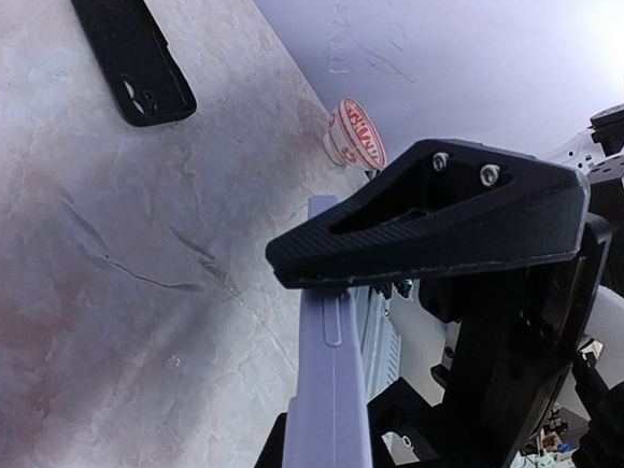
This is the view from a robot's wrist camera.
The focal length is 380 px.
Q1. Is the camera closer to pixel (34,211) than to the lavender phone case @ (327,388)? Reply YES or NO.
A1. NO.

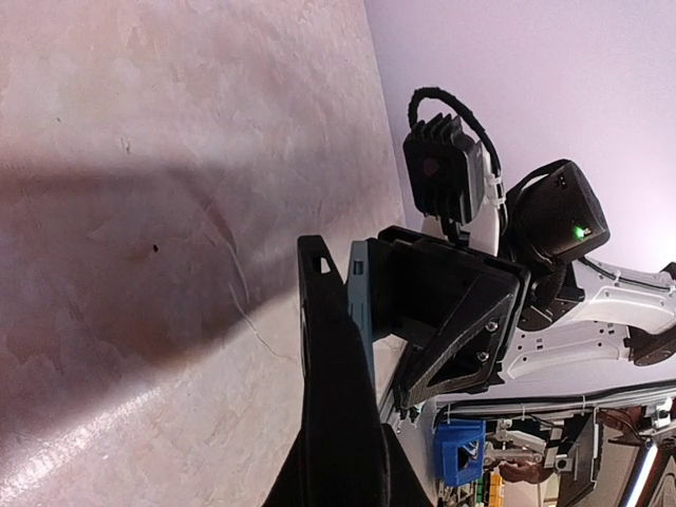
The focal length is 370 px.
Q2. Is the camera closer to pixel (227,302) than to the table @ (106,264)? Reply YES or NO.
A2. NO.

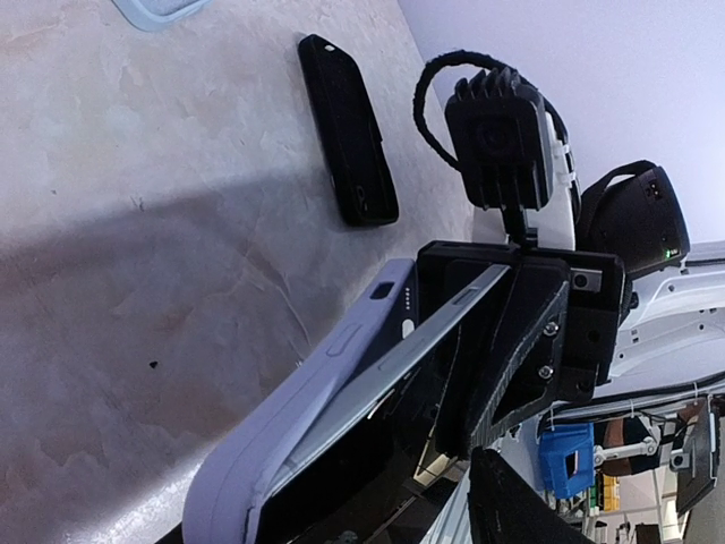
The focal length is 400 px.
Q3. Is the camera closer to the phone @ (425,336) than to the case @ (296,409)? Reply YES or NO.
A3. NO.

